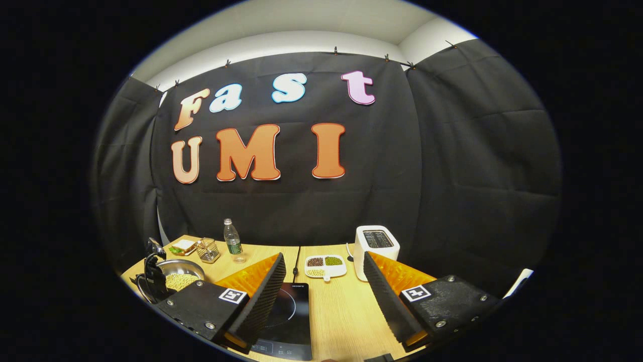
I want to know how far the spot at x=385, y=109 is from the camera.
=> 76.2 cm
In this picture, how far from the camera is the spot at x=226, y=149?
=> 70.3 cm
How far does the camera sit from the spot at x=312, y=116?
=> 73.2 cm
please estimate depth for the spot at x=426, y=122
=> 74.6 cm
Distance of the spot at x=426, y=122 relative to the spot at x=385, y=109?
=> 28.1 cm
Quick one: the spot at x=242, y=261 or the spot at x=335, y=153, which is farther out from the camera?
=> the spot at x=335, y=153
